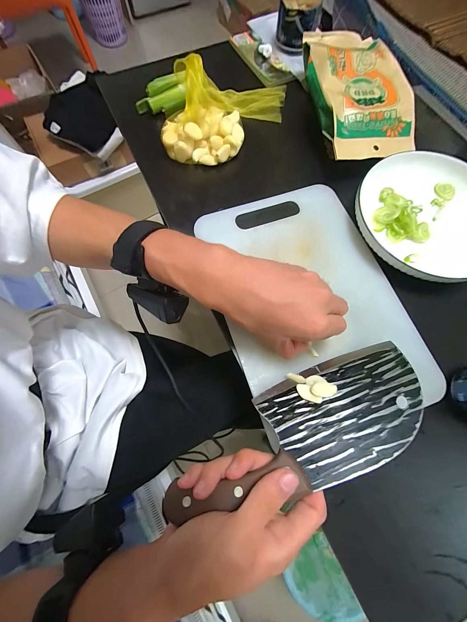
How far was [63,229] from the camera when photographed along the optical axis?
9.01 inches

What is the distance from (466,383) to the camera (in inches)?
9.51

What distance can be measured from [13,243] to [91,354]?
21.8 centimetres

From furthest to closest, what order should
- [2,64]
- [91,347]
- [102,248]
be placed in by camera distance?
[2,64]
[91,347]
[102,248]

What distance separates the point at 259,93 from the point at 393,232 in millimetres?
297

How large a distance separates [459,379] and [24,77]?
1555 mm

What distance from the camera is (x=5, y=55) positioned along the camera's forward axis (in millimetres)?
1000

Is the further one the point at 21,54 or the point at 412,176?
the point at 21,54

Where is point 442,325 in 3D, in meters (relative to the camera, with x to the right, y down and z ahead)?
(0.241, 0.016, 0.278)

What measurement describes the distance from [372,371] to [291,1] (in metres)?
0.591

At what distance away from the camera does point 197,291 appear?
0.662ft

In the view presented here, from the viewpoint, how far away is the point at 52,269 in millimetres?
592

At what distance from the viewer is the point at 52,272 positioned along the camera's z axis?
0.594 m

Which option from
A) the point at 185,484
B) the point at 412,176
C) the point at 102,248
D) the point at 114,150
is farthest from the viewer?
the point at 114,150

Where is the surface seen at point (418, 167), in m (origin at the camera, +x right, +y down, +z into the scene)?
(0.246, -0.191, 0.321)

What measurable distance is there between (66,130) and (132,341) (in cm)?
79.2

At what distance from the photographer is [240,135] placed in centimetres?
34.9

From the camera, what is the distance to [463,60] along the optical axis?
87.3cm

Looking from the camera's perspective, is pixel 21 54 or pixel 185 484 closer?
pixel 185 484

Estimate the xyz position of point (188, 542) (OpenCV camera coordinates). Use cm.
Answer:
(-2.9, 14.7, 15.3)

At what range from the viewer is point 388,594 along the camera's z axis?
0.676 ft

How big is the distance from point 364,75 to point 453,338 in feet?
1.193

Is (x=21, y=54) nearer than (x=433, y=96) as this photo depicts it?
No
